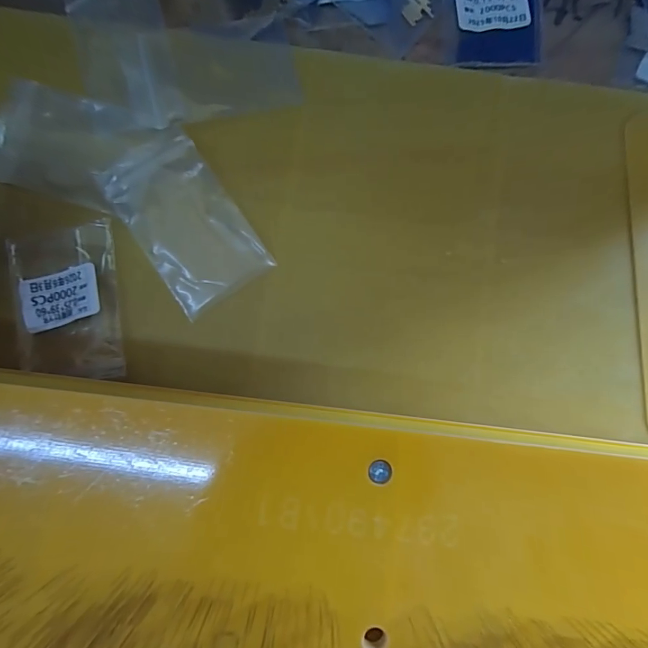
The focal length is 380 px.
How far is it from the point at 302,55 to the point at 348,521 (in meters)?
0.166

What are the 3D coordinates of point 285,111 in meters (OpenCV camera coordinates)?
(-0.015, -0.083, 0.149)

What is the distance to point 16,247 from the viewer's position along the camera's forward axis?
146 millimetres

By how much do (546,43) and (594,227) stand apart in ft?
0.262

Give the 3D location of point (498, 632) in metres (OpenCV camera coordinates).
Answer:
(0.039, 0.070, 0.086)

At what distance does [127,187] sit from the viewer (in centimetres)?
14.3

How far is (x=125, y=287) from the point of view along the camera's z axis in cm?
14.2

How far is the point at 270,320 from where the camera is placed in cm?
14.1

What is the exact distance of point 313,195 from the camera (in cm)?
14.7

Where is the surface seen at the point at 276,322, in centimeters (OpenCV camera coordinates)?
(-1.7, 0.0, 14.1)

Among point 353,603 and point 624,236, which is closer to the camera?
point 353,603

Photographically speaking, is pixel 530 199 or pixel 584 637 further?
pixel 530 199

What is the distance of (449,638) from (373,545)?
0.026m

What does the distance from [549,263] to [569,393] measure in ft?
0.156

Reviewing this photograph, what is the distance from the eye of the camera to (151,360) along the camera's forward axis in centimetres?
14.2

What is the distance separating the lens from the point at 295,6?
0.156 metres

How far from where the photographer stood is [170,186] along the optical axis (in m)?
0.144

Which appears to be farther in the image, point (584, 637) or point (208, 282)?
point (208, 282)

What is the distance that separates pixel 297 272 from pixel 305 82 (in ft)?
0.250

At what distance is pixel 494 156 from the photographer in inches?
5.75

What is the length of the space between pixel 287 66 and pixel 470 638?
0.191 metres
